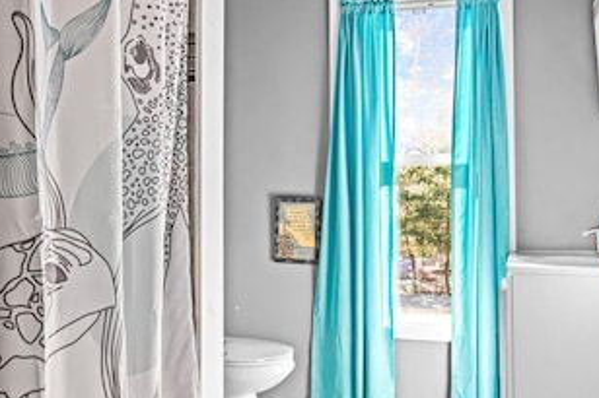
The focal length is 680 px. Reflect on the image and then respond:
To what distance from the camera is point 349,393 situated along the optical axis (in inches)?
126

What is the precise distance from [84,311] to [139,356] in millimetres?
272

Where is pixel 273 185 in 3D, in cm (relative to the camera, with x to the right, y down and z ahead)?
(-13, -7, 349)

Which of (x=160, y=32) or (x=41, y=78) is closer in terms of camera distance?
(x=41, y=78)

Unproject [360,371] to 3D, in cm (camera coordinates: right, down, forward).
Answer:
(29, 82, 318)

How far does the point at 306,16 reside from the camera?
11.3ft

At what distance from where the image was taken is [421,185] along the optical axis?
3.32 metres

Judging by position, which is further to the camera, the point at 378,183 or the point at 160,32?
the point at 378,183

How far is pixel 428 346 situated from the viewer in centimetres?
320

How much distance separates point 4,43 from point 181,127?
27.7 inches

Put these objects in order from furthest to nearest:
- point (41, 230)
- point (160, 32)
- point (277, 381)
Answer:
point (277, 381), point (160, 32), point (41, 230)

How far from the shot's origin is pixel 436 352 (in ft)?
10.5

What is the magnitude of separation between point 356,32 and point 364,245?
40.6 inches

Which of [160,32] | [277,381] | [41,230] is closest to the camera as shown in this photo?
[41,230]

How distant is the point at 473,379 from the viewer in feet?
9.86

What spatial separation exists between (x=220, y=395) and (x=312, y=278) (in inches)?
51.2

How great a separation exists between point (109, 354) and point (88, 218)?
0.28 meters

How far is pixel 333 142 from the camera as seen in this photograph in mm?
3295

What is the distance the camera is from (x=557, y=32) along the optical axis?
9.99 feet

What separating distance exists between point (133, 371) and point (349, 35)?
2.19 meters

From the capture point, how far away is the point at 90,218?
1.40 meters

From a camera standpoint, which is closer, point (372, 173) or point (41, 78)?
point (41, 78)

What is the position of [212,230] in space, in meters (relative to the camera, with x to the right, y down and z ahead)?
(-0.26, 0.10, 2.12)
